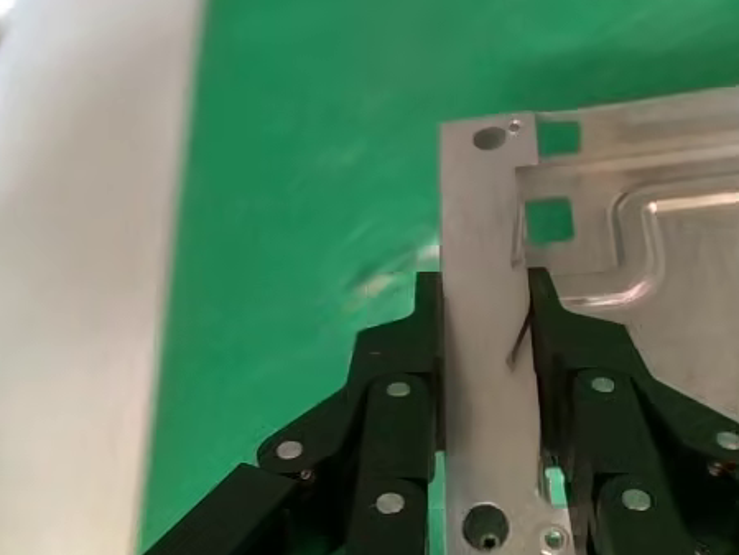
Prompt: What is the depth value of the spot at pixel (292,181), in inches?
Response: 11.3

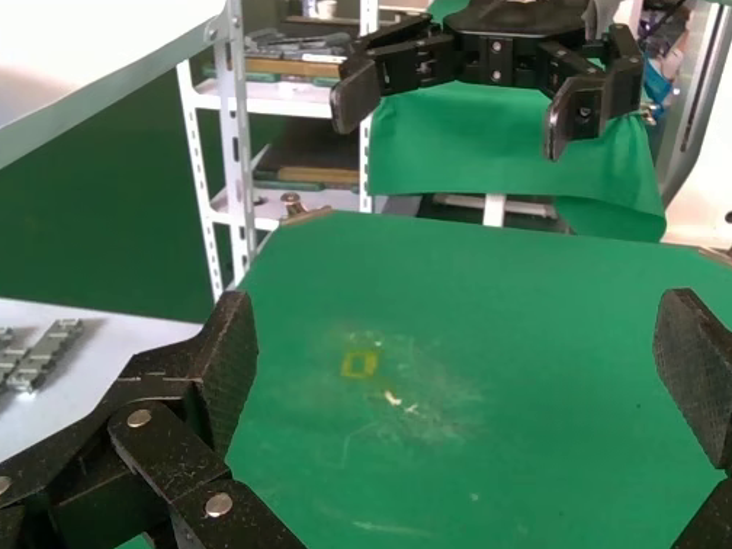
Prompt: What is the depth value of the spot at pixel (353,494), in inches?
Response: 19.0

